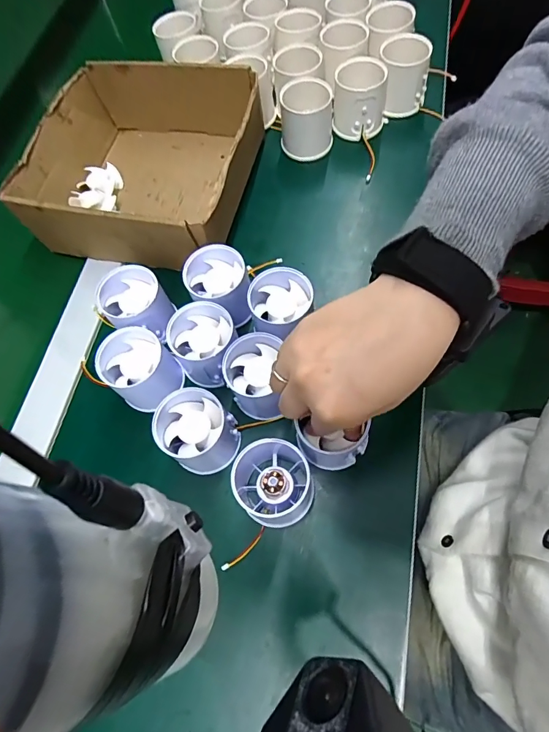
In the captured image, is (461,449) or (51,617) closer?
(51,617)

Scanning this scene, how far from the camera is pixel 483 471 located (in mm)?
414

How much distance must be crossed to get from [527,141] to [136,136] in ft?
1.442

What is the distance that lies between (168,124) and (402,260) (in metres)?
0.407

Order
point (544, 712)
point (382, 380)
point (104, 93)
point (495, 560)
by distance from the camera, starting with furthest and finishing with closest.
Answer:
point (104, 93) > point (495, 560) > point (544, 712) > point (382, 380)

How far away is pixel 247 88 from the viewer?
430 millimetres

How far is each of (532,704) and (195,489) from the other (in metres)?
0.263

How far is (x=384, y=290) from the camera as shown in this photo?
213 mm

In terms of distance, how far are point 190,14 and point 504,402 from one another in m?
1.271

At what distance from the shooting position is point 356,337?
0.205 meters

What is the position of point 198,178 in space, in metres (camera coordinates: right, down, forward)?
(-0.081, -0.200, 0.451)

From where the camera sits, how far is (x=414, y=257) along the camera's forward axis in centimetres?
20.1

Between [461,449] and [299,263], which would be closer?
[299,263]

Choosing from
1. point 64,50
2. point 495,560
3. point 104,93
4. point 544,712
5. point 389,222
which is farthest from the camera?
point 64,50

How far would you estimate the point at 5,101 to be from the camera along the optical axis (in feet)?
3.987

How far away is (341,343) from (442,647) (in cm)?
38.4

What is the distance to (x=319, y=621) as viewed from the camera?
26.8cm

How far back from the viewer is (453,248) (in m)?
0.200

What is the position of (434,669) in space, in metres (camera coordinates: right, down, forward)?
(0.164, 0.311, 0.392)

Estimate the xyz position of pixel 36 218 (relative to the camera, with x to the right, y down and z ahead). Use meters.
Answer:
(-0.215, -0.133, 0.383)

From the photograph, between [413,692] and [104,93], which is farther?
[104,93]

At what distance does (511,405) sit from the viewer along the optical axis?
1291mm

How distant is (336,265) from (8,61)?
1.275m
